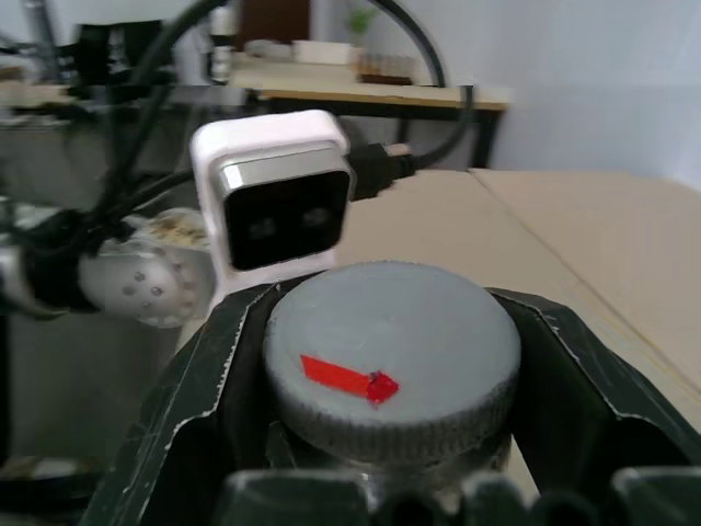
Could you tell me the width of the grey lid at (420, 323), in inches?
1.6 inches

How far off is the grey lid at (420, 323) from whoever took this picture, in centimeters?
7.6 centimeters

